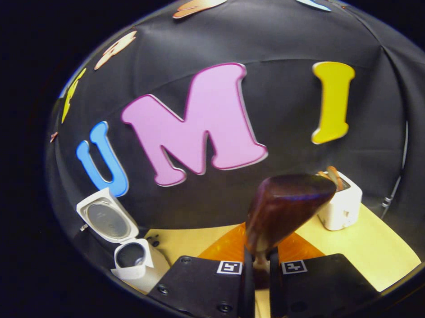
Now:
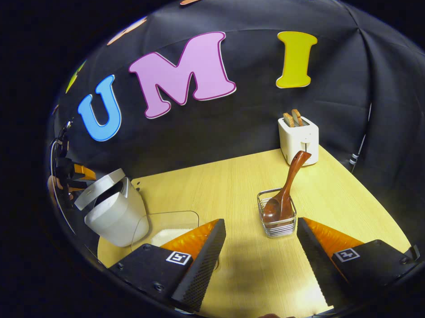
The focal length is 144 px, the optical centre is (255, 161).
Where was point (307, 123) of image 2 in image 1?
[347, 184]
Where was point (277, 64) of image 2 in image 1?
[313, 111]
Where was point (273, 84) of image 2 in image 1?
[309, 140]
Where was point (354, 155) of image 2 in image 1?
[387, 199]
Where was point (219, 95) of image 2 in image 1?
[246, 162]
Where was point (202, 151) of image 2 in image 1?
[227, 217]
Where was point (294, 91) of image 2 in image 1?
[330, 143]
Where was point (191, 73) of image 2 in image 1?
[206, 132]
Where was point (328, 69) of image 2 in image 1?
[365, 110]
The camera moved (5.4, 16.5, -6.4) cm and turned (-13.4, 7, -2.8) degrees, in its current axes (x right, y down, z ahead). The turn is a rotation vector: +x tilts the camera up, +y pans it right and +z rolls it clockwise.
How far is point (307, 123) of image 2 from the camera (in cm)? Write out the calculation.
Match in image 1: (347, 184)
Lens distortion: too large to triangulate
Depth by eye ≈ 52.2 cm
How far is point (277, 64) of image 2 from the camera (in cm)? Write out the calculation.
Match in image 1: (313, 111)
Lens distortion: too large to triangulate
Depth by eye ≈ 40.9 cm
